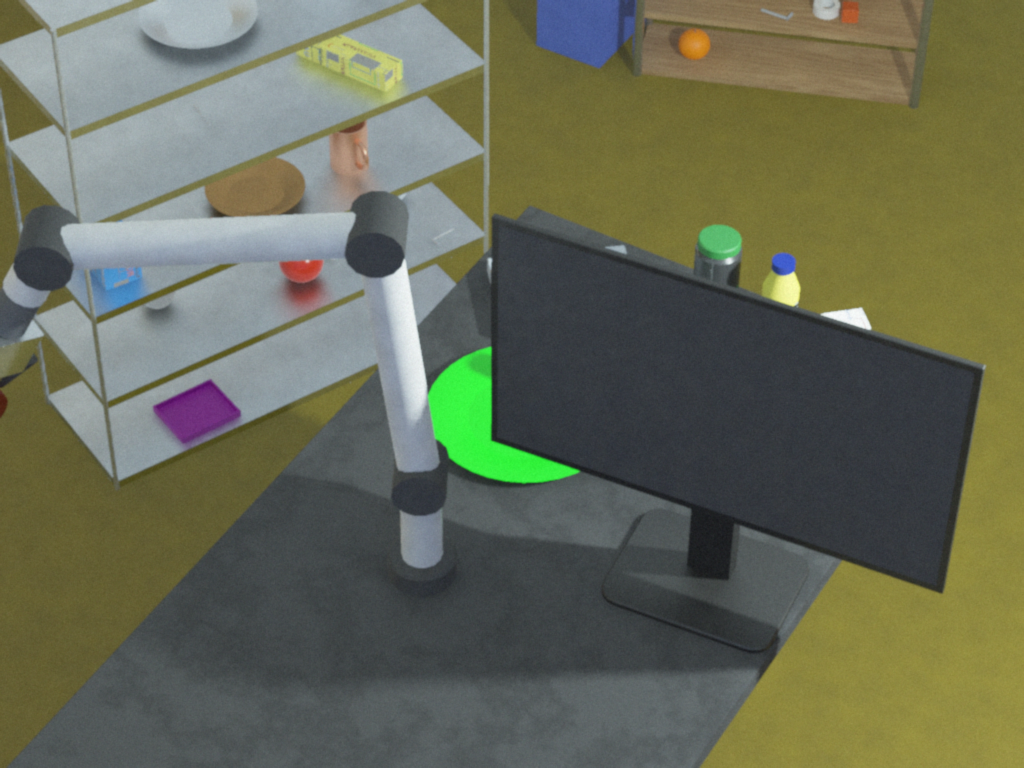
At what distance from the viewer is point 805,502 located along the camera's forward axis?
2993 mm

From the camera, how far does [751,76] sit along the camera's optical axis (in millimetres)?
5256

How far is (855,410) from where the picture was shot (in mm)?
2865

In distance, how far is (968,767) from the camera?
4.008 metres

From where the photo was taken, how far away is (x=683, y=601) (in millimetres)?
3129

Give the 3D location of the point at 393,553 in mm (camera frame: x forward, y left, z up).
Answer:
(3148, 143, -205)

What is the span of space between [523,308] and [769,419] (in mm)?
311

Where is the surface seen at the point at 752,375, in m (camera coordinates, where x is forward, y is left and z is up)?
(2.899, -0.268, 0.009)

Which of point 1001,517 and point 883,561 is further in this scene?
point 1001,517

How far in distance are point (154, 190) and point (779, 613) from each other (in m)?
1.437

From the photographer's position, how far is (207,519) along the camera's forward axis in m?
4.374

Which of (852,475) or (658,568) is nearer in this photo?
(852,475)

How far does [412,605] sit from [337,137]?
4.656 ft

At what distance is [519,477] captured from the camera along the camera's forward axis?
3.272 meters

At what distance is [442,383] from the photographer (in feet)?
11.137

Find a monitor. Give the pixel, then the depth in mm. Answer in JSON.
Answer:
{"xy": [726, 428], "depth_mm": 2972}

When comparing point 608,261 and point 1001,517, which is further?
point 1001,517

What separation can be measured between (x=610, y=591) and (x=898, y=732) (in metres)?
1.077
